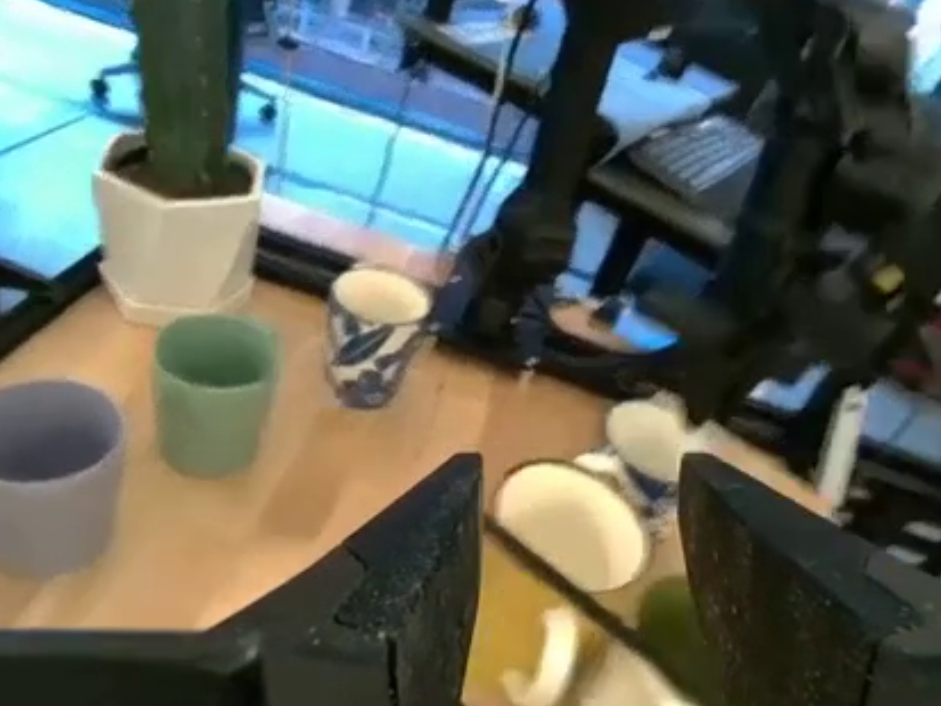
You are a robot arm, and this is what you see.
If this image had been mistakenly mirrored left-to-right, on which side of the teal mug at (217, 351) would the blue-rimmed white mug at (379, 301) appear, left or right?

left

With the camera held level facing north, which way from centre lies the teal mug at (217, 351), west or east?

west

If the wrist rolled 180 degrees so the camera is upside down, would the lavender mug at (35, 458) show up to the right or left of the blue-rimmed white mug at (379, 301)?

right

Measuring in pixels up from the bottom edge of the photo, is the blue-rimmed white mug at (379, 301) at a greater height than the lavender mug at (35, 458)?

yes

